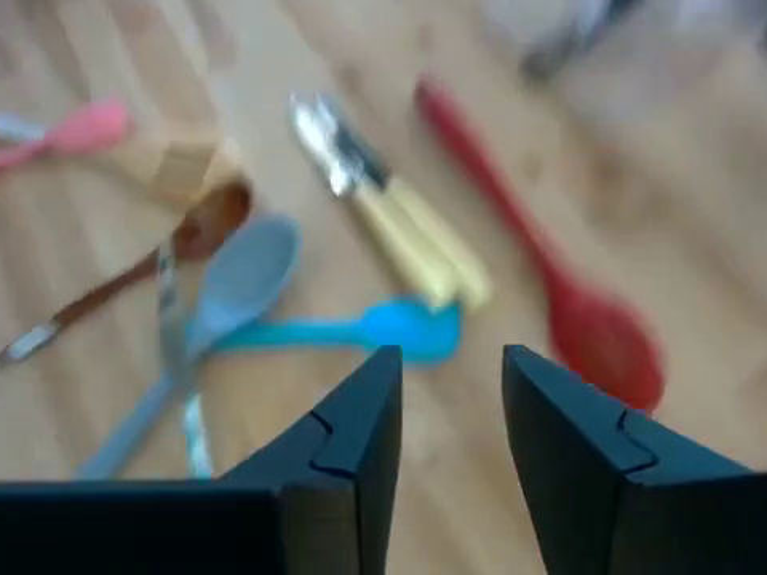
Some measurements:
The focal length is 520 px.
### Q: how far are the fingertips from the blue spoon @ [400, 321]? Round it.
0.22m.

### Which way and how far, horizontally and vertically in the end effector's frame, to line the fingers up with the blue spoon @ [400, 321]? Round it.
0.02m to the left and 0.08m down.

